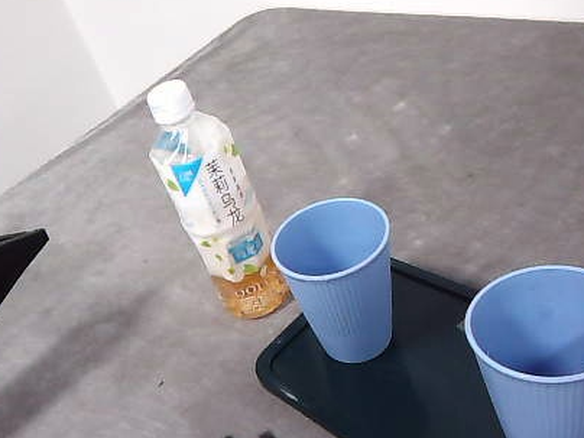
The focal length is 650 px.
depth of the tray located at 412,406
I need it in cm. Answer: approximately 45.6 cm
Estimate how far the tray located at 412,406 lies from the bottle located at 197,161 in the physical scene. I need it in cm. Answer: approximately 22.9 cm
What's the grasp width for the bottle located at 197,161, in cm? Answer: approximately 5.8 cm
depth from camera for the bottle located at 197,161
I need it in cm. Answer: approximately 45.7 cm
